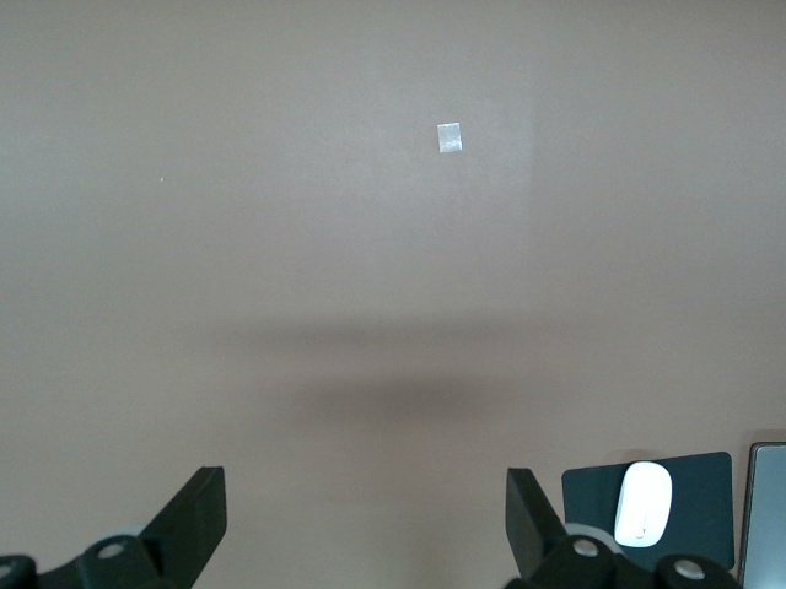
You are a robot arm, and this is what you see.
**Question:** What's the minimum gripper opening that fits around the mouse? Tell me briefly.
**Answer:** I'd put it at 6 cm.

